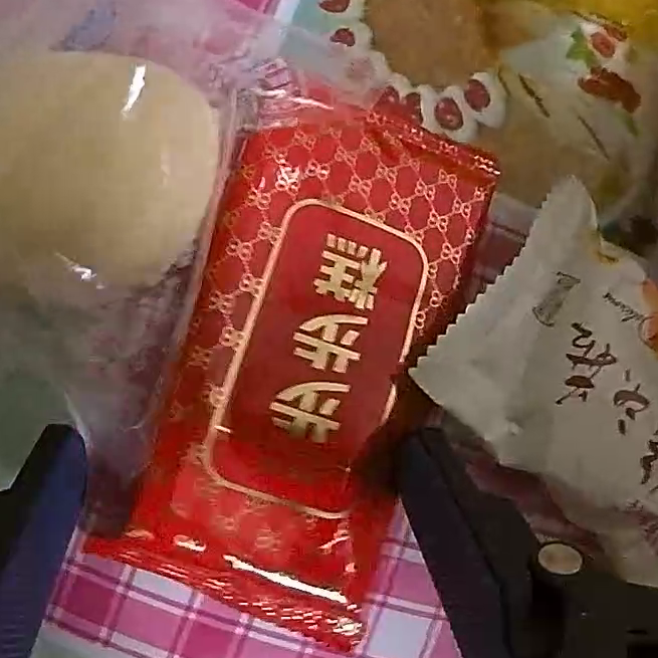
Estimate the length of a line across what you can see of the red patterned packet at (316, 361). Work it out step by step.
True size ≈ 4.7 cm
Edge pixels: (194, 314), (422, 402)
Apparent size = √((422 − 194)² + (402 − 314)²) = 244 px
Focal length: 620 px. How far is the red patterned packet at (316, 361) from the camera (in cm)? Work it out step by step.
Distance from the camera = focal length × true size ÷ apparent size = 620 × 4.7 ÷ 244 = 11.9 cm
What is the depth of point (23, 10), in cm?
14.0
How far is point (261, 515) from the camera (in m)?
0.108
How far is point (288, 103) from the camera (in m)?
0.133
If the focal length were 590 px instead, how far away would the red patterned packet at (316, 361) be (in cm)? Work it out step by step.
Distance from the camera = focal length × true size ÷ apparent size = 590 × 4.7 ÷ 244 = 11.4 cm
